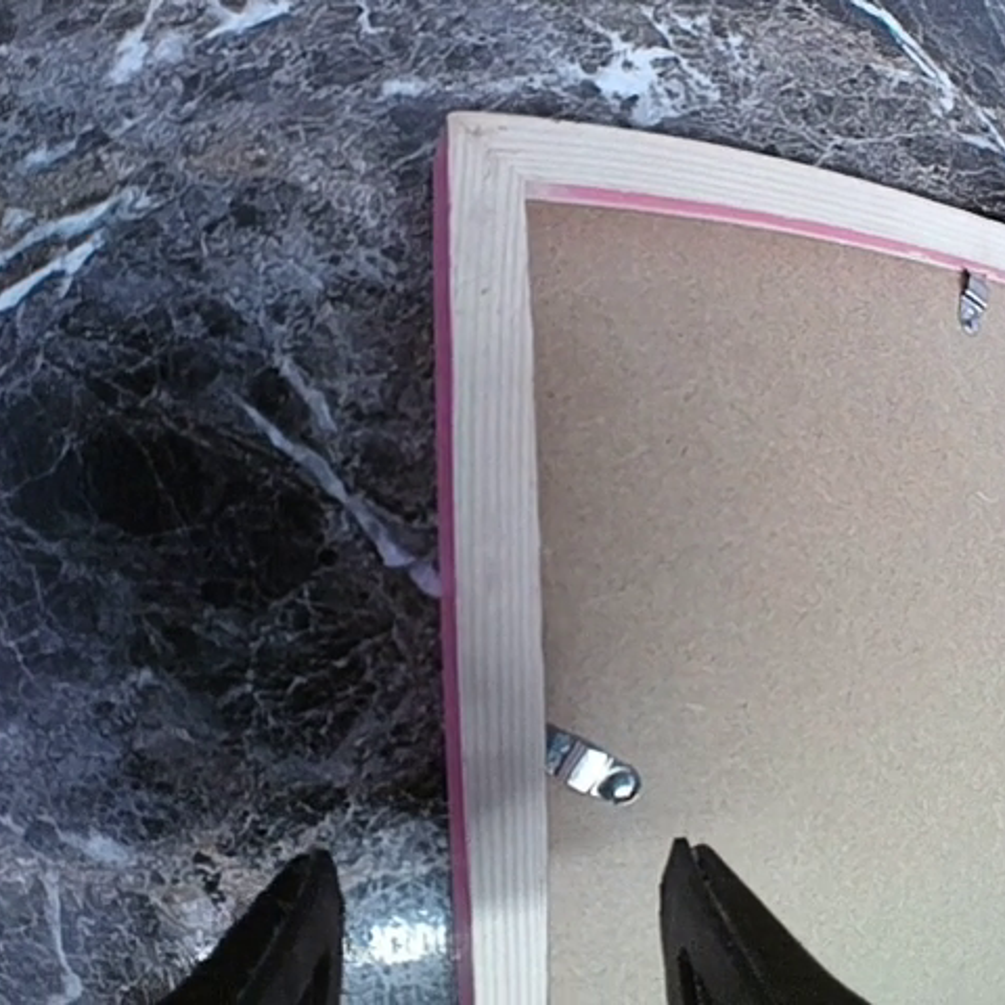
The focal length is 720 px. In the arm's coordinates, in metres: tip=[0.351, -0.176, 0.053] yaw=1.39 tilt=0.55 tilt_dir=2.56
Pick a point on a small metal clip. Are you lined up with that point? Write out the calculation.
Small metal clip: at (576, 763)
Going straight down, the gripper lands at: (471, 832)
Error right in the picture ≈ 0.019 m
Error up in the picture ≈ 0.011 m
Picture right, in the arm's axes = (cos(yaw), sin(yaw)) = (cos(1.39), sin(1.39)) = (0.180, 0.984)
Picture up, in the arm's axes = (-sin(yaw), cos(yaw)) = (-0.984, 0.180)
Move = error right × picture right + error up × picture up = 0.019 × (0.180, 0.984) + 0.011 × (-0.984, 0.180) = (-0.007, 0.021) m
Goal = tip + move = (0.351, -0.176) + (-0.007, 0.021) = (0.344, -0.155) m
Length of the move = √((-0.007)² + 0.021²) = 0.022 m
Lined up (within 0.02 m)? 0.022 ≥ 0.02, so no
